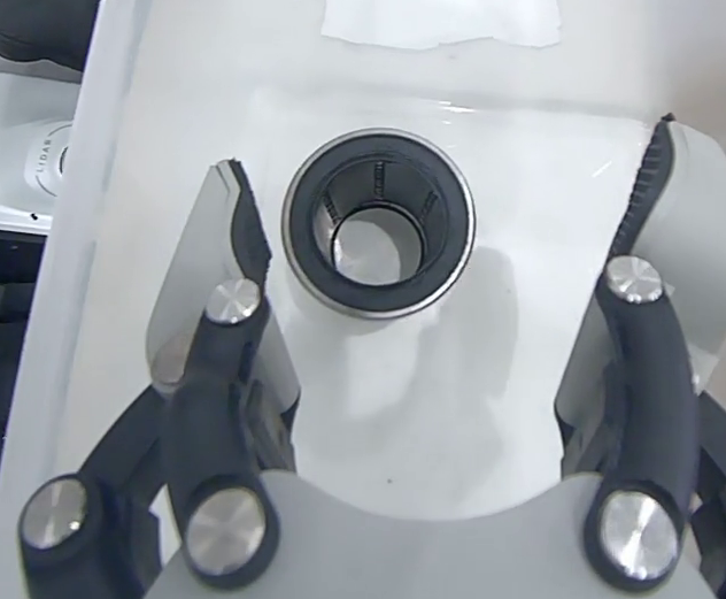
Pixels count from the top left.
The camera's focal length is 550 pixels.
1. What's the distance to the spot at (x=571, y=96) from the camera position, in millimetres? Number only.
206
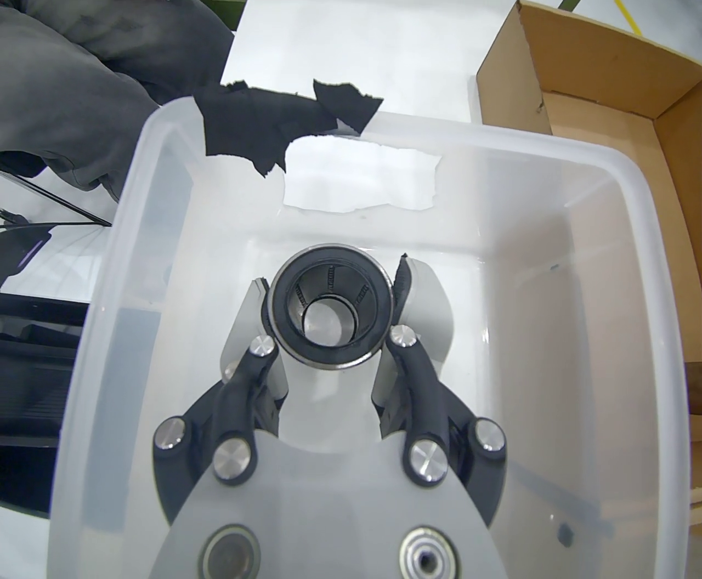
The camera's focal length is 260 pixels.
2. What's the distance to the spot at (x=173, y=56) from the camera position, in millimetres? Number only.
400
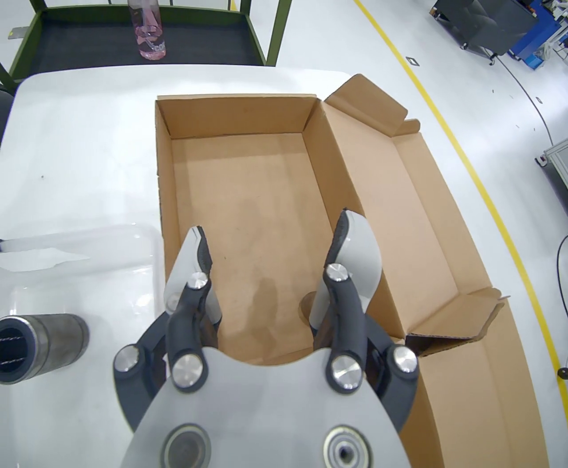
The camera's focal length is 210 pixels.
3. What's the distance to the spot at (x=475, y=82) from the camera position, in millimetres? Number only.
1993
